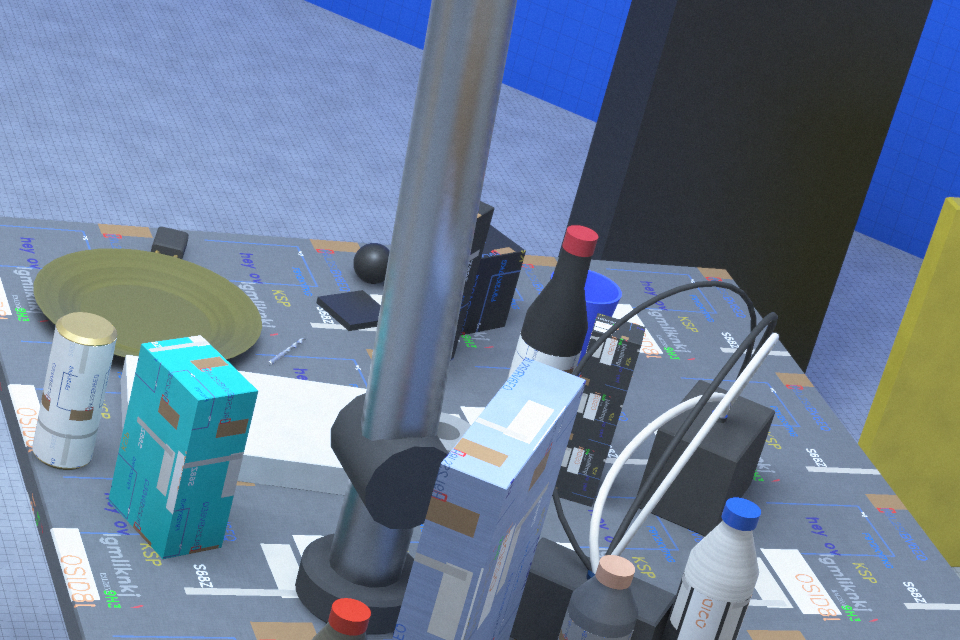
| distance from camera to the plug at (170,242) (cm) | 273 |
| the can at (74,390) depth from viewpoint (cm) | 231 |
| range to the tile at (351,309) (cm) | 273 |
| depth reading for the plate at (149,299) (cm) | 265 |
| the spot at (292,378) distance from lens (cm) | 253 |
| the spot at (461,424) distance from viewpoint (cm) | 255 |
